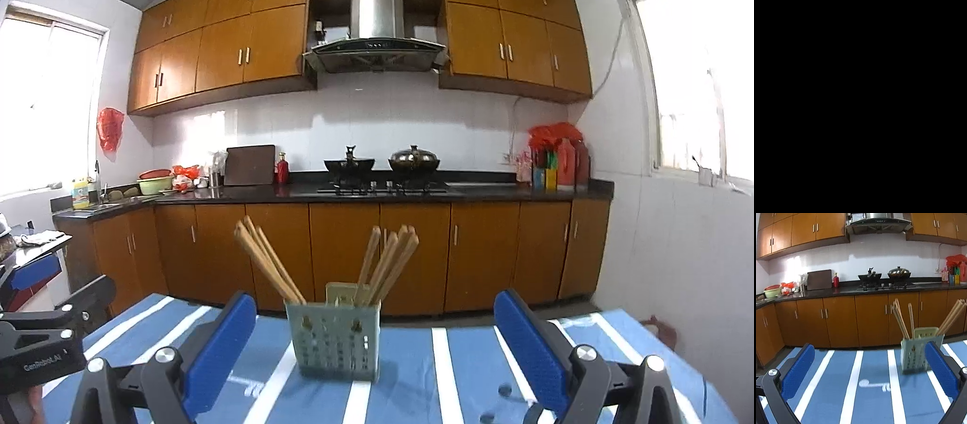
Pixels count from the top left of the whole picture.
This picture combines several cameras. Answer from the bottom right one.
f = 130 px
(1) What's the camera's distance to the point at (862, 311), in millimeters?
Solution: 1537 mm, roughly.
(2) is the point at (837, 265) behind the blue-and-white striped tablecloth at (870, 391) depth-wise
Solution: yep
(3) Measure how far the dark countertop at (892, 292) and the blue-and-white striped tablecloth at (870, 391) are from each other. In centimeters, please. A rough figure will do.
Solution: It's about 125 cm.
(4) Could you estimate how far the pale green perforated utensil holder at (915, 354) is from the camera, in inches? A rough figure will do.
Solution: Looks like 15 in.
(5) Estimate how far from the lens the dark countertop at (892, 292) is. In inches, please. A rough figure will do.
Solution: Approximately 57 in.
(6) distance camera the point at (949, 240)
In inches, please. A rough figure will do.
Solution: About 57 in from the camera.
